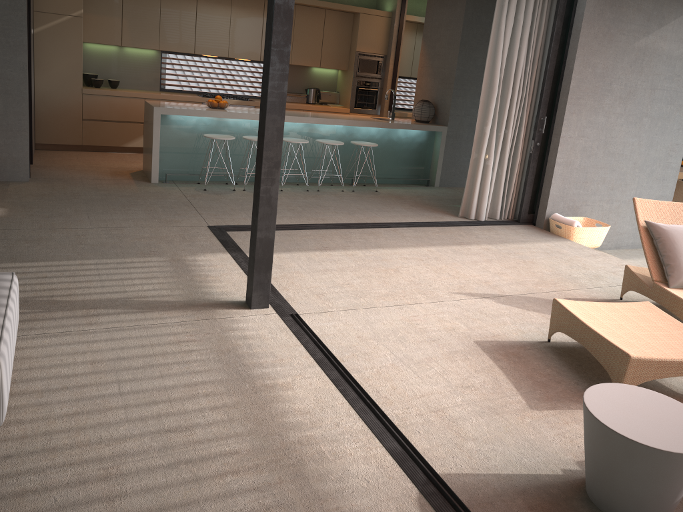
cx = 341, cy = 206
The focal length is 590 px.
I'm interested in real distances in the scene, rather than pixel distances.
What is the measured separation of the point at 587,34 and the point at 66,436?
246 inches

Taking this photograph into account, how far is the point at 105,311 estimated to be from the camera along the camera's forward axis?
3.54 metres

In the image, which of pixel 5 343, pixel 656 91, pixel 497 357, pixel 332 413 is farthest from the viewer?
pixel 656 91

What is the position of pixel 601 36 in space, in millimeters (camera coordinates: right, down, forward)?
(2885, -1891, 6545)

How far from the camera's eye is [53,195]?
19.7 feet

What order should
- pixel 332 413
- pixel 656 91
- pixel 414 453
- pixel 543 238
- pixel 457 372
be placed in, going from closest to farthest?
pixel 414 453, pixel 332 413, pixel 457 372, pixel 543 238, pixel 656 91

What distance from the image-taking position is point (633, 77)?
6.92 m

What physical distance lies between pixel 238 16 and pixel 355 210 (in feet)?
13.8

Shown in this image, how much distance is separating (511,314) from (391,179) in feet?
14.9

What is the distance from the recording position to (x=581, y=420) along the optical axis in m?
2.95

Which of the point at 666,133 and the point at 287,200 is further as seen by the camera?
the point at 666,133

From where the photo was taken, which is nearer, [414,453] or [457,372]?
[414,453]

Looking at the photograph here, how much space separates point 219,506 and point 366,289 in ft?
7.98

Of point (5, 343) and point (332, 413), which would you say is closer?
point (5, 343)

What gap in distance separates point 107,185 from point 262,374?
4.43 m

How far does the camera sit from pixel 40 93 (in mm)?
8065

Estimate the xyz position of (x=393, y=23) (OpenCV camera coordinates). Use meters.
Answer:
(0.87, -3.09, 9.96)

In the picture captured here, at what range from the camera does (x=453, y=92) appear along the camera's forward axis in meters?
8.48

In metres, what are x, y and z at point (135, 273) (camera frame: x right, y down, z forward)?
(-1.46, 0.47, 4.18)

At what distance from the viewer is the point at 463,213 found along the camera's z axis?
6.97 meters

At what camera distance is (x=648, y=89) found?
707 centimetres

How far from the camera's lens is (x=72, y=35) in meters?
8.05

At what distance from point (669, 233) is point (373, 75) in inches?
254
